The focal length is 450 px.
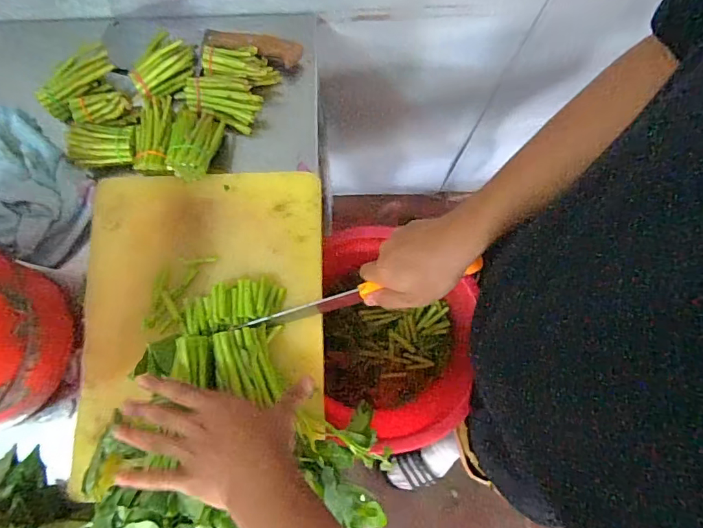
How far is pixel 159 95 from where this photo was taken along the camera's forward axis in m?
0.624

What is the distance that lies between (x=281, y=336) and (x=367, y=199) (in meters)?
0.975

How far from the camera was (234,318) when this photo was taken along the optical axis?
1.762 feet

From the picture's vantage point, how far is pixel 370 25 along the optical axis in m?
0.717

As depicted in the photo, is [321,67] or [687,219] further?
[321,67]

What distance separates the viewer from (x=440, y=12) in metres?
0.701

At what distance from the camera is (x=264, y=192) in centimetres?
59.6

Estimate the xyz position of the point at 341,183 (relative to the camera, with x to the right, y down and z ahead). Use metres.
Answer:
(-0.033, -0.245, 1.387)

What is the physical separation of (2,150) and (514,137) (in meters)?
0.989

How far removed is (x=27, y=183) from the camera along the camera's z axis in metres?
0.576

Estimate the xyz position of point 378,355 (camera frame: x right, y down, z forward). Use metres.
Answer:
(0.045, 0.155, 0.774)

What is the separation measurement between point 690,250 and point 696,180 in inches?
2.20

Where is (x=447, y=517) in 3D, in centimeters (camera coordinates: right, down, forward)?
(27.3, 72.5, 130.1)

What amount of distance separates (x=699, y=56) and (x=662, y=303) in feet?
0.617

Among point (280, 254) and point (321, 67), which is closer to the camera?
point (280, 254)

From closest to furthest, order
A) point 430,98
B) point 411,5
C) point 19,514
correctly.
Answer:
point 19,514 < point 411,5 < point 430,98

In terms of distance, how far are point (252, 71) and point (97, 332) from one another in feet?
1.307

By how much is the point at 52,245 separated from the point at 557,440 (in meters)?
0.633

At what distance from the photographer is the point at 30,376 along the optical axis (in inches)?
19.13

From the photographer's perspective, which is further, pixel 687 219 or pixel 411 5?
pixel 411 5

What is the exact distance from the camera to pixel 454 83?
88.7cm

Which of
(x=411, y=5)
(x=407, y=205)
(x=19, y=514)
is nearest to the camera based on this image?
(x=19, y=514)

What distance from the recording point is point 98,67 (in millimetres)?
608
